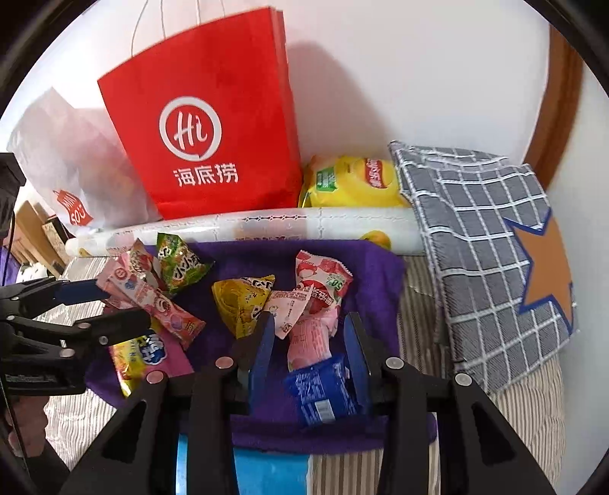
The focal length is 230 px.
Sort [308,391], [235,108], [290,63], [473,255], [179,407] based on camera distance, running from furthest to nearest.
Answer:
[290,63]
[473,255]
[235,108]
[308,391]
[179,407]

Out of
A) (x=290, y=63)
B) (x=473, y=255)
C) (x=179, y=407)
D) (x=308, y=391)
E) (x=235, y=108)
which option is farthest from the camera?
(x=290, y=63)

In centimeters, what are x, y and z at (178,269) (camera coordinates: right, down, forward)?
(-14.4, 1.2, 23.1)

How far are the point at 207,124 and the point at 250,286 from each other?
17.6cm

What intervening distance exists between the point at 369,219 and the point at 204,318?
0.212 m

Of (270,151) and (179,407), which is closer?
(179,407)

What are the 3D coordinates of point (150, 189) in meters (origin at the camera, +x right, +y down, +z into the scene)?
(-0.233, -0.102, 0.277)

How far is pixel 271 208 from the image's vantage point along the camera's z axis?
0.972 feet

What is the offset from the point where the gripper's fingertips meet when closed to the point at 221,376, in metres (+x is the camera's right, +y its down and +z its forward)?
(-0.031, 0.003, -0.061)

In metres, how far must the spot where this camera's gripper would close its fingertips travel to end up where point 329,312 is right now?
0.079

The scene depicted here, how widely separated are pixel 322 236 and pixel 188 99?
211mm

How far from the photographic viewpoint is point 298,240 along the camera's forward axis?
25.6 centimetres

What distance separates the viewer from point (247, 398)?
0.213 feet

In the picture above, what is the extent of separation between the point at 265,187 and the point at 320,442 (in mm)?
267

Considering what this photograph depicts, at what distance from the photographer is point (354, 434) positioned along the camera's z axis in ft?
0.479

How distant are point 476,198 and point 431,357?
0.212 m

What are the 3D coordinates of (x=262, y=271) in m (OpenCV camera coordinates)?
(-0.053, 0.014, 0.265)

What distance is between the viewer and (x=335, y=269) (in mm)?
232

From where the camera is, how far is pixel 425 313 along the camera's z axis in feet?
0.760

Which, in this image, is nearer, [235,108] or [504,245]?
[235,108]

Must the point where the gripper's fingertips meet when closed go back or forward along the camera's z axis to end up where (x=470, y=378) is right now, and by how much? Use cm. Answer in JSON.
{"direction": "back", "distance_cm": 6.7}

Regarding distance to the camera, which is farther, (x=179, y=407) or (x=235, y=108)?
(x=235, y=108)

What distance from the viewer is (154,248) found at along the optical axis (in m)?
0.265

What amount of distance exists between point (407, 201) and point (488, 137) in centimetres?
23.0

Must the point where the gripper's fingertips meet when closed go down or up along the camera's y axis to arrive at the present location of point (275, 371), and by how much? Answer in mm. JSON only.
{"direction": "down", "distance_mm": 68}

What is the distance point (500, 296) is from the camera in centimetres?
19.1

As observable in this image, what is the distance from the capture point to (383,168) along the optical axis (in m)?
0.317
